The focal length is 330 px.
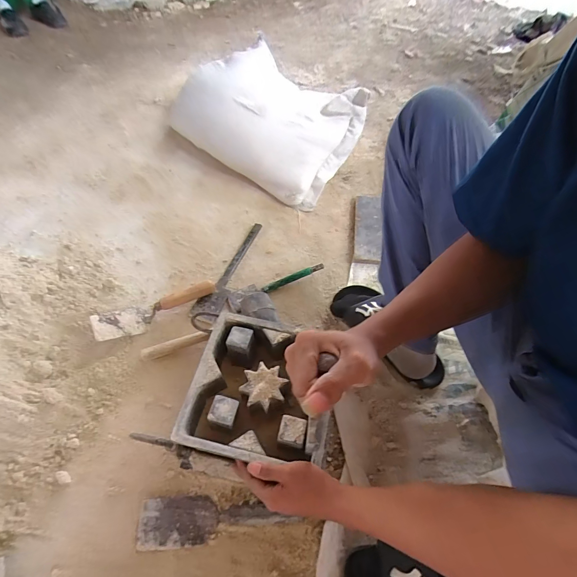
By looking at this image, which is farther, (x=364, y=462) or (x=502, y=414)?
(x=364, y=462)

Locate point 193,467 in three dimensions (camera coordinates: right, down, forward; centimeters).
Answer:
(-16.6, 31.2, 56.8)

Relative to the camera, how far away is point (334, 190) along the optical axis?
1030mm

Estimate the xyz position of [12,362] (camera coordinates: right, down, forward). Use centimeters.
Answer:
(-56.2, 15.0, 66.3)

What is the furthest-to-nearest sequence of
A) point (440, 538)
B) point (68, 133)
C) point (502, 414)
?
point (68, 133) > point (502, 414) > point (440, 538)

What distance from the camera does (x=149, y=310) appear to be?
2.506 feet

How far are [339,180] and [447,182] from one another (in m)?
0.58

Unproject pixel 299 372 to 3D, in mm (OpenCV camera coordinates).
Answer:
(10, 75, 289)

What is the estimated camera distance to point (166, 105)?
1.23m

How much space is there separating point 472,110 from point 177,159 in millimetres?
884

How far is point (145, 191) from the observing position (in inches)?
39.52

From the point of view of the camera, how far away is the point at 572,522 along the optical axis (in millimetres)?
237

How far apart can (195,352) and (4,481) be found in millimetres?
375

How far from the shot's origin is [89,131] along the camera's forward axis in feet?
3.82

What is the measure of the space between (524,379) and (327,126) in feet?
3.15

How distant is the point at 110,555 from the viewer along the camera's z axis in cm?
51.6

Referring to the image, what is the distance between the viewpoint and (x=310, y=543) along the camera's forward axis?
0.53 m

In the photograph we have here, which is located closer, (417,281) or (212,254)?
(417,281)

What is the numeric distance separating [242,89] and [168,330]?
77.3 centimetres

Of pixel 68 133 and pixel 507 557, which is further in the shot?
pixel 68 133

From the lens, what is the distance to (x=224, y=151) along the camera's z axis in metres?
1.02

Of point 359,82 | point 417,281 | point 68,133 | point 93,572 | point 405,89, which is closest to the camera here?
point 417,281

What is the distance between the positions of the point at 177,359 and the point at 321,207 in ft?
1.92
